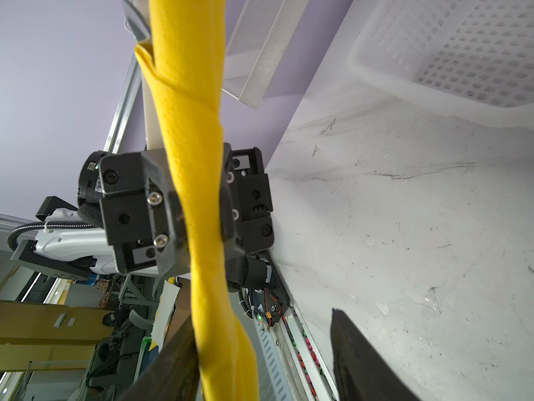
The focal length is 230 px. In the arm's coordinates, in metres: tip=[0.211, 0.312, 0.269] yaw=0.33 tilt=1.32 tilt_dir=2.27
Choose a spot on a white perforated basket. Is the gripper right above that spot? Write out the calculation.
White perforated basket: at (489, 61)
Spot straight below the gripper: (479, 352)
Gap right in the image ≈ 0.147 m
Gap up in the image ≈ 0.263 m
Image right, in the arm's axes = (cos(yaw), sin(yaw)) = (cos(0.33), sin(0.33)) = (0.946, 0.324)
Image up, in the arm's axes = (-sin(yaw), cos(yaw)) = (-0.324, 0.946)
Move = gap right × image right + gap up × image up = 0.147 × (0.946, 0.324) + 0.263 × (-0.324, 0.946) = (0.054, 0.296) m
Target = tip + move = (0.211, 0.312) + (0.054, 0.296) = (0.265, 0.608) m
Distance to move = √(0.054² + 0.296²) = 0.301 m
Lined up (within 0.02 m)? 0.301 ≥ 0.02, so no
